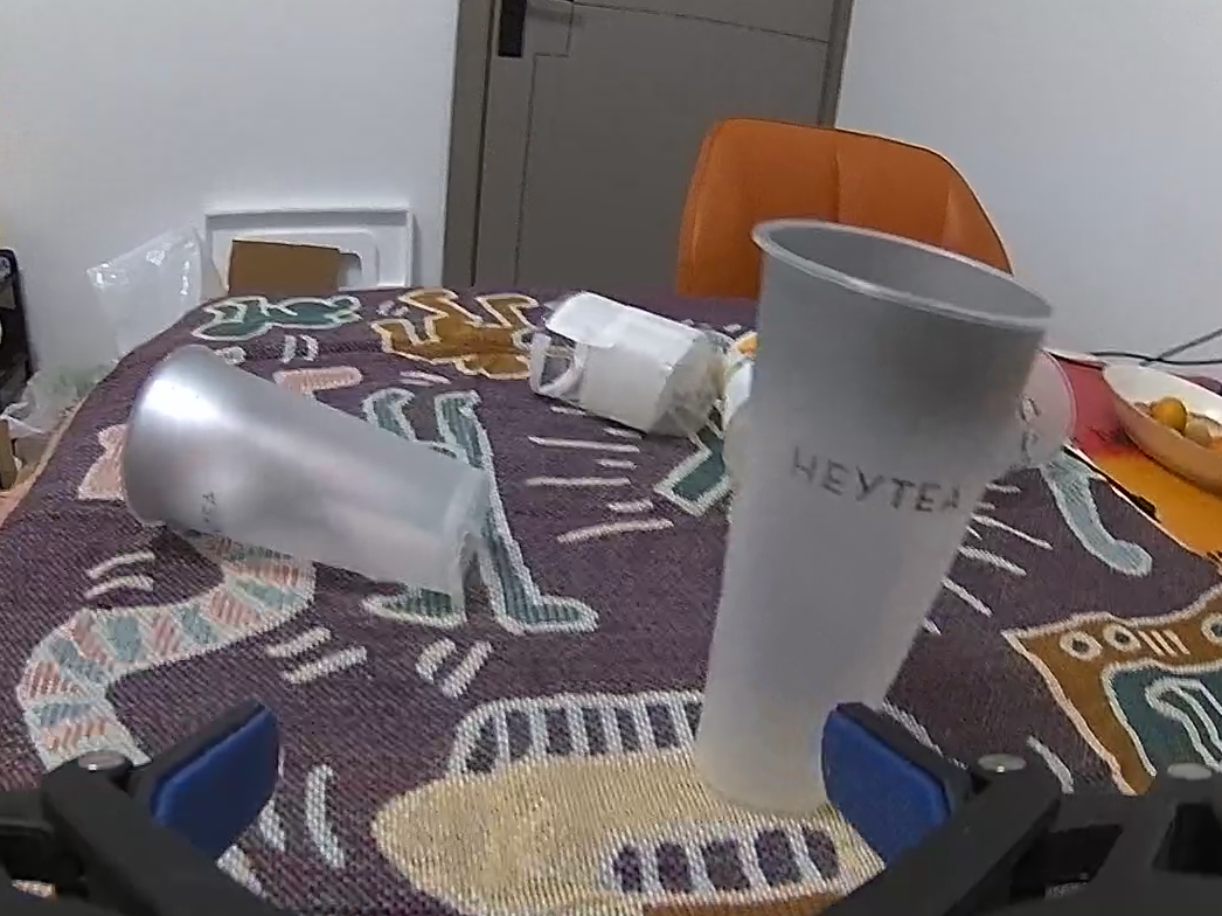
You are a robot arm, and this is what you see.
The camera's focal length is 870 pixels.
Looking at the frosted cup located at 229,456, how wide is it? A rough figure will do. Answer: 66 millimeters.
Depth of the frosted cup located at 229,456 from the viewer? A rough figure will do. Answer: 346 millimeters.
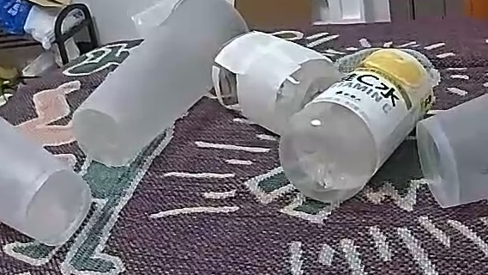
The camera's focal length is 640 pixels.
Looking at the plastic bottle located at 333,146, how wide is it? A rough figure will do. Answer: 57 millimeters.
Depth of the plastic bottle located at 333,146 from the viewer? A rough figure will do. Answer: 383 millimeters.
